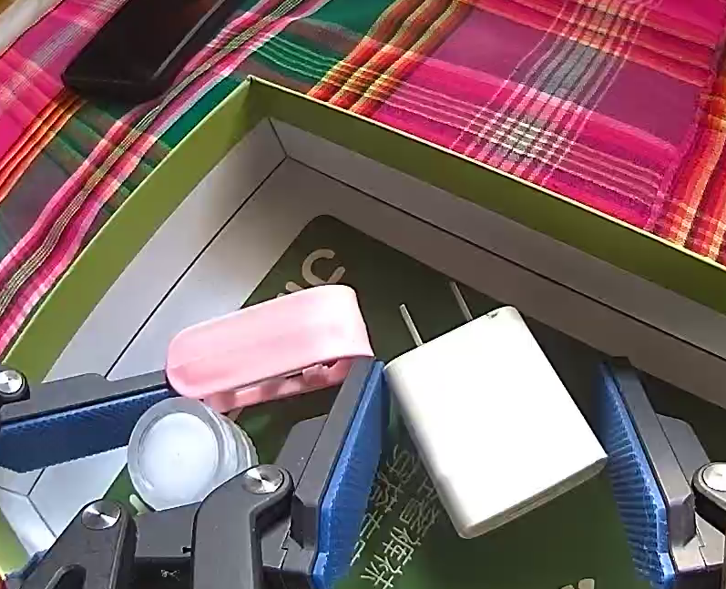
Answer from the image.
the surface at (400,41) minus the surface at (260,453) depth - 2.5 in
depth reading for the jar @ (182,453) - 4.7 in
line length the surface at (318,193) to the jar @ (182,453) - 3.4 in
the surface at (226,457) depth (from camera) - 4.6 in
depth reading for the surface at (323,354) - 4.8 in
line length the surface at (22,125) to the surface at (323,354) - 9.1 in
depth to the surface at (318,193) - 6.6 in
